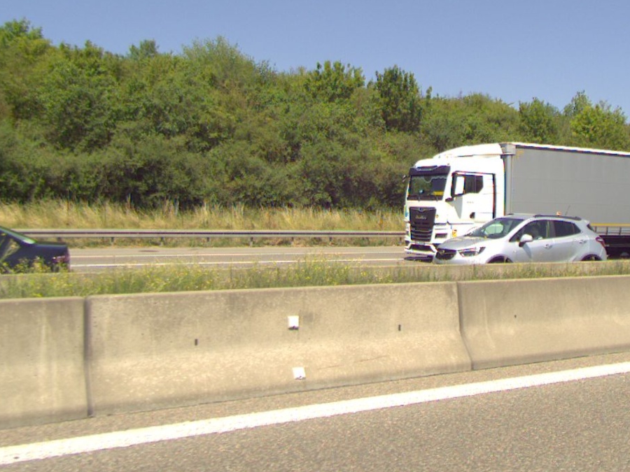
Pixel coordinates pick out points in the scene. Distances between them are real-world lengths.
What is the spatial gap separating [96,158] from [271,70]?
1917 cm

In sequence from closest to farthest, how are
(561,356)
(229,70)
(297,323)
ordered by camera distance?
(297,323)
(561,356)
(229,70)

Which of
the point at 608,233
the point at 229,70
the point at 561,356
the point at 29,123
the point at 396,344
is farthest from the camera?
the point at 229,70

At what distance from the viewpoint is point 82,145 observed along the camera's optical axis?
35.9 meters

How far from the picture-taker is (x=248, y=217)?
34.7m

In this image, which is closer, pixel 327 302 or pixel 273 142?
pixel 327 302

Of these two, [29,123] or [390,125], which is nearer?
[29,123]

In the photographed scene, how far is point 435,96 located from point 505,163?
39.5 metres

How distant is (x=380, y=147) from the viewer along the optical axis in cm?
4377

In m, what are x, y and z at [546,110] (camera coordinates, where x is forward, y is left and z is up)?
(54.53, -18.78, 9.81)

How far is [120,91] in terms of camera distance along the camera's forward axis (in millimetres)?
38180

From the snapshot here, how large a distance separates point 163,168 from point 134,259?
29.7 meters

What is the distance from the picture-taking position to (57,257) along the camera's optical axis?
8050mm

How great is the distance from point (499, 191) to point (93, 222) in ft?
58.5

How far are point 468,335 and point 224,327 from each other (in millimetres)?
2533

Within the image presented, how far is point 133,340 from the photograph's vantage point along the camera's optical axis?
542 centimetres

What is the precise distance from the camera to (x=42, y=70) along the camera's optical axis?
38637mm

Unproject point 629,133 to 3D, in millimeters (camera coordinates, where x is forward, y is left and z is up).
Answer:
(62646, -29554, 9219)

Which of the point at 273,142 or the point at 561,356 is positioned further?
the point at 273,142

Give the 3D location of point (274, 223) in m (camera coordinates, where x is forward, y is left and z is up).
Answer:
(34.34, 1.96, 0.62)

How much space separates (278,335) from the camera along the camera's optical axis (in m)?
5.91

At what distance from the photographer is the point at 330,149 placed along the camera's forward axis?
40.4m

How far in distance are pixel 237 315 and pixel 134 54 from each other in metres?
48.4
